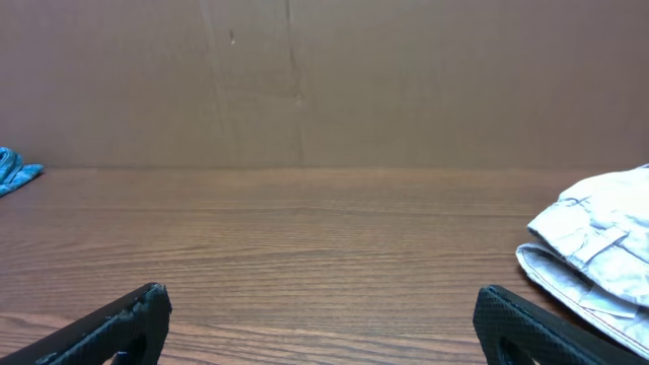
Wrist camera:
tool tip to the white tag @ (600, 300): 0.30 meters.
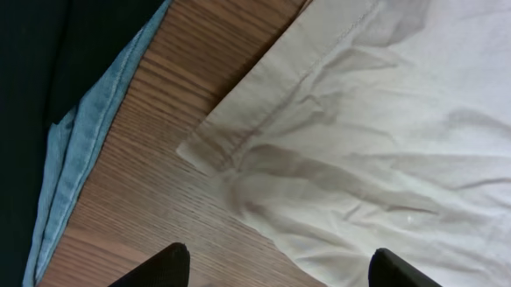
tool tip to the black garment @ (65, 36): 0.18 meters.
